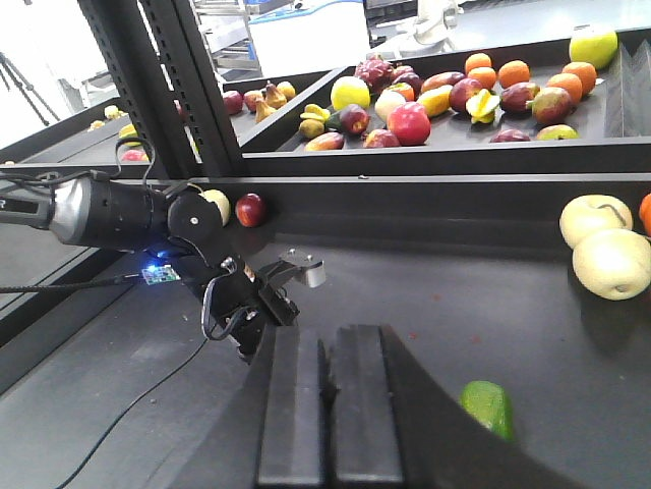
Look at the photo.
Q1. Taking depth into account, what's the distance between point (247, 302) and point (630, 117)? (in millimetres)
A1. approx 771 millimetres

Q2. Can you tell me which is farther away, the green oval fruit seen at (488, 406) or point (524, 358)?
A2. Probably point (524, 358).

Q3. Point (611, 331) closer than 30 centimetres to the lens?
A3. No

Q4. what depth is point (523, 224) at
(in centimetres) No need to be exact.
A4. About 78 centimetres from the camera.

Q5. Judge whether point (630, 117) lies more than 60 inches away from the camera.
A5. No

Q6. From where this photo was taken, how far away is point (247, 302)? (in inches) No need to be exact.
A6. Close to 21 inches.

